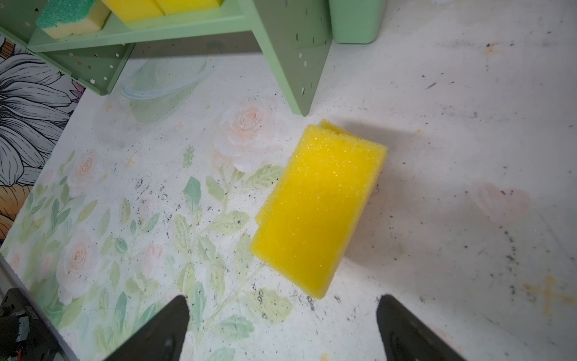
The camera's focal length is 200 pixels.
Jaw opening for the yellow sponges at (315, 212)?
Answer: Best guess: 0.071 m.
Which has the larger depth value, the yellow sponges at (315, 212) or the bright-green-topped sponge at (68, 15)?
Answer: My answer is the bright-green-topped sponge.
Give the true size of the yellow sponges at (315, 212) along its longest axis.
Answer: Roughly 0.117 m at its longest.
